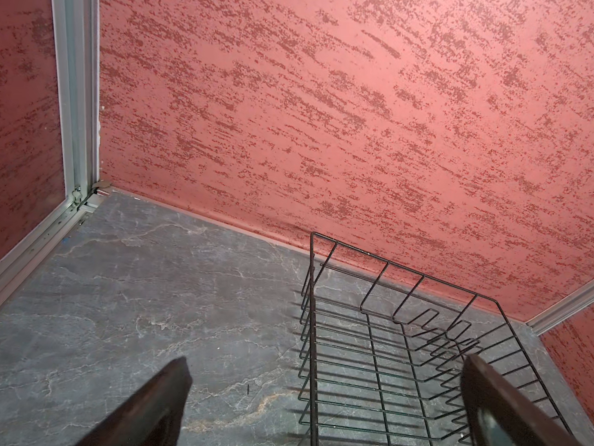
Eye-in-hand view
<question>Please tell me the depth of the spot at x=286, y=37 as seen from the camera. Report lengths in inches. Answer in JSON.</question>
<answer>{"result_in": 14.7}</answer>
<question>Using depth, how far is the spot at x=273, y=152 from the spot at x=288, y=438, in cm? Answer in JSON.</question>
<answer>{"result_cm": 38.9}</answer>
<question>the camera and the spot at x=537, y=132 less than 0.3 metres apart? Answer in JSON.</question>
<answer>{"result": false}</answer>
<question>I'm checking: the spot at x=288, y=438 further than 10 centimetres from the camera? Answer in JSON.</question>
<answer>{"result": true}</answer>
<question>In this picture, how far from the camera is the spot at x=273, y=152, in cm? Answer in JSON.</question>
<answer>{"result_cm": 48.2}</answer>
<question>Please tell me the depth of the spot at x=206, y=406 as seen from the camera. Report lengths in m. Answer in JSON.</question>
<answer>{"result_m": 0.349}</answer>
